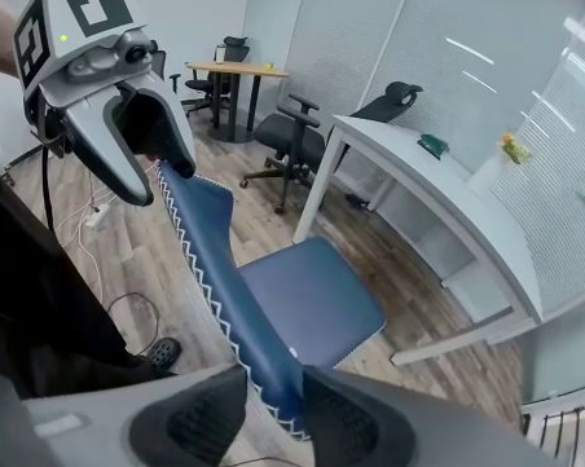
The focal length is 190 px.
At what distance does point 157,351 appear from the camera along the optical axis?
0.600m

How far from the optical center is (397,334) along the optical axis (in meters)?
0.987

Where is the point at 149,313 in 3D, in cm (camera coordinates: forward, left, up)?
(72.2, 67.8, -35.6)

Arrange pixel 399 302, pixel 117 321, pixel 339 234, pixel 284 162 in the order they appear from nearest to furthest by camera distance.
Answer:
pixel 117 321, pixel 399 302, pixel 339 234, pixel 284 162

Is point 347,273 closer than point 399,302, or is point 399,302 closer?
point 347,273

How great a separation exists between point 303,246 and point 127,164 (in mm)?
595

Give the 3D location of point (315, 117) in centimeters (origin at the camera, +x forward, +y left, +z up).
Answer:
(196.1, -24.5, 123.3)

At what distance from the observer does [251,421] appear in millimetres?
547

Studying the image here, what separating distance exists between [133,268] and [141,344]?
0.415 m

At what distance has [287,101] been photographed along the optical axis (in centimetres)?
213.5

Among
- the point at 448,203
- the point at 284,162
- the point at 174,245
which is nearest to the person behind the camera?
the point at 448,203

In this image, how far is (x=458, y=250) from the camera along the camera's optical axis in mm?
1284

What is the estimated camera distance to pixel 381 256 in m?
1.392

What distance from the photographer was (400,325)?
1035 millimetres

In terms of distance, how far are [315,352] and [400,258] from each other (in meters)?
1.292

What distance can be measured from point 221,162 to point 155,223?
872 millimetres

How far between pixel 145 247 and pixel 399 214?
75.45 inches

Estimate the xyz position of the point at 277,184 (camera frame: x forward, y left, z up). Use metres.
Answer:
(1.645, 0.122, 0.418)

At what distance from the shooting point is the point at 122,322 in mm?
647

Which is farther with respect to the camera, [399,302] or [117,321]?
[399,302]

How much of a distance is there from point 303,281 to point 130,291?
87.1 centimetres

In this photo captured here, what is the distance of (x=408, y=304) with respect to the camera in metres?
1.157

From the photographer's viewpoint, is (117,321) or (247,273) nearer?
(247,273)
